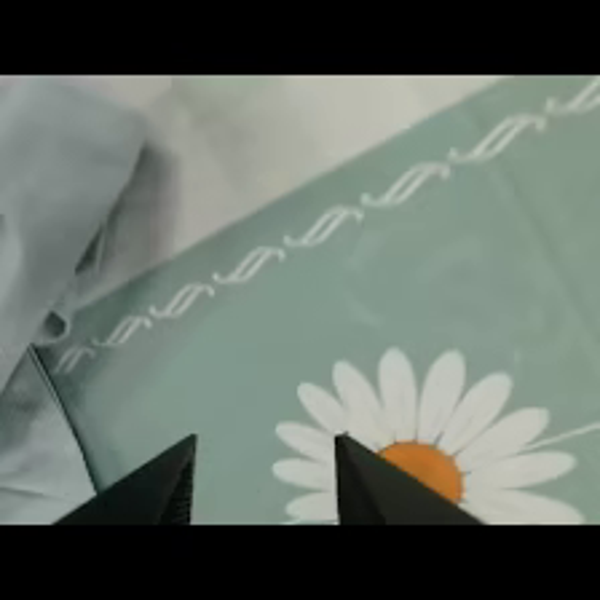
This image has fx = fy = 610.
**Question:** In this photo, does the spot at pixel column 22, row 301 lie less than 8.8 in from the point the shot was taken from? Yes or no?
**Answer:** no

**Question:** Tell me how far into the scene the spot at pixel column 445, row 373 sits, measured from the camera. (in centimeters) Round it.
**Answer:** 27 cm, roughly.

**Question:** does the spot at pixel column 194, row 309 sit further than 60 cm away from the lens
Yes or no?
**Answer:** no

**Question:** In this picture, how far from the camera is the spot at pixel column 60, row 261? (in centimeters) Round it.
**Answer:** It's roughly 30 cm from the lens.

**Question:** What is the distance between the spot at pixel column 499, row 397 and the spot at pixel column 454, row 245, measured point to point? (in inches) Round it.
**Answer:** Around 3 in.

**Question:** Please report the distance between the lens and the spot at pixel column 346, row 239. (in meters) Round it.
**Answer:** Roughly 0.26 m from the viewpoint.

